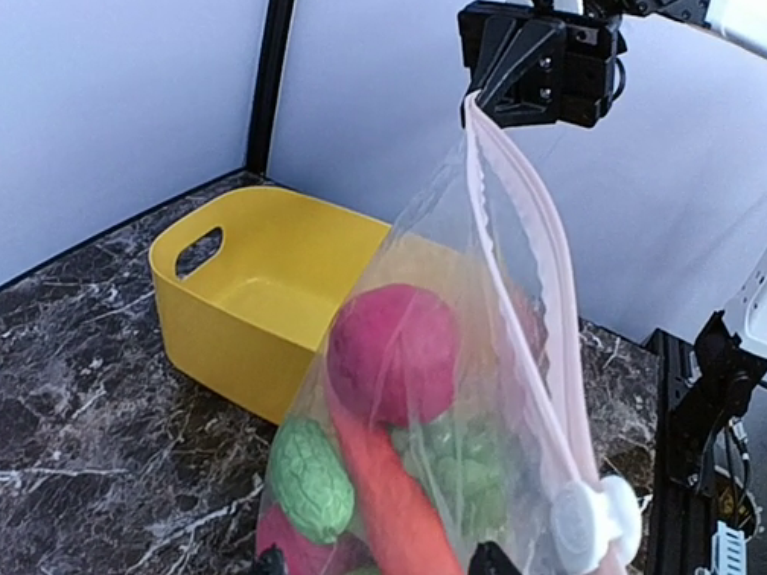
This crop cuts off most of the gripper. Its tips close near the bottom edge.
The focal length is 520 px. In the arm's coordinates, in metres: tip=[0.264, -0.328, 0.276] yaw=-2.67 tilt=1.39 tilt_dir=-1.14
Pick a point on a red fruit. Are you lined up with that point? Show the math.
Red fruit: at (393, 343)
Spot straight below the gripper: below the picture
Offset right in the picture ≈ 0.022 m
Offset up in the picture ≈ 0.144 m
Picture right, in the arm's axes = (cos(yaw), sin(yaw)) = (cos(-2.67), sin(-2.67)) = (-0.891, -0.454)
Picture up, in the arm's axes = (-sin(yaw), cos(yaw)) = (0.454, -0.891)
Move = offset right × picture right + offset up × picture up = 0.022 × (-0.891, -0.454) + 0.144 × (0.454, -0.891) = (0.046, -0.138) m
Goal = tip + move = (0.264, -0.328) + (0.046, -0.138) = (0.310, -0.466) m
Distance to move = √(0.046² + (-0.138)²) = 0.145 m
Lined up (within 0.02 m)? 0.145 ≥ 0.02, so no
